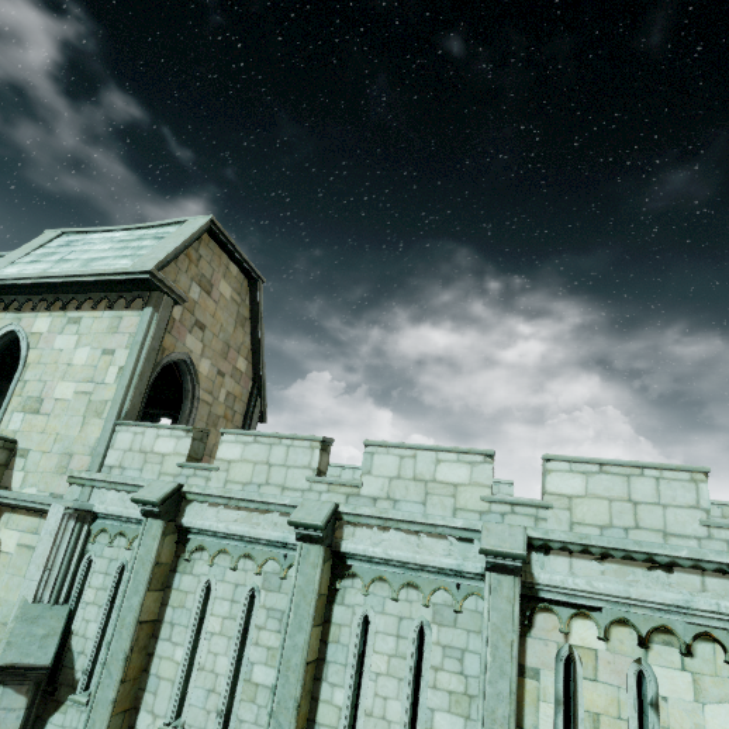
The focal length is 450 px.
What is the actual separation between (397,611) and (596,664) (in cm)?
305

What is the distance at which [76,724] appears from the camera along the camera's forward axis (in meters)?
8.03

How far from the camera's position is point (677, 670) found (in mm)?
6096

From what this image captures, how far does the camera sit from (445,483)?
783cm

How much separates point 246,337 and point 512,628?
12.6 metres

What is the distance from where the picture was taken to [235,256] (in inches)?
587

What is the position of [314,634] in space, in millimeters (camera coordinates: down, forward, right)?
(4552, 7278, -846)

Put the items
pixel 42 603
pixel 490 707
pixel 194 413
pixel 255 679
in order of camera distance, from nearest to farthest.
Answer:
pixel 490 707
pixel 255 679
pixel 42 603
pixel 194 413

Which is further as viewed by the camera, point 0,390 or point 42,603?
point 0,390

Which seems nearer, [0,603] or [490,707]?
[490,707]

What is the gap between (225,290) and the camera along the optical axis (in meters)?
14.9

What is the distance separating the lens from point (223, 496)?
874 centimetres

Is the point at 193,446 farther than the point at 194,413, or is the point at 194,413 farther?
the point at 194,413

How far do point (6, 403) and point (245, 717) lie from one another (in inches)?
387

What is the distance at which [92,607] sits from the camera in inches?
352

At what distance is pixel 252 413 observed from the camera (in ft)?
52.5

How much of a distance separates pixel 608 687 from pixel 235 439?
7656 millimetres

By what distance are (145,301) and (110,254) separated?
2.30 m

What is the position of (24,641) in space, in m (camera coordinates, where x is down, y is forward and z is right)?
(5.21, 8.13, -6.39)

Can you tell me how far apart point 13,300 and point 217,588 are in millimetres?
10829

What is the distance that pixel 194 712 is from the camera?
298 inches

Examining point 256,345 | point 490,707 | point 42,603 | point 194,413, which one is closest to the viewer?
point 490,707

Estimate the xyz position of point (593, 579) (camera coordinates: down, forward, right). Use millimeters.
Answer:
(3282, 6627, 3473)
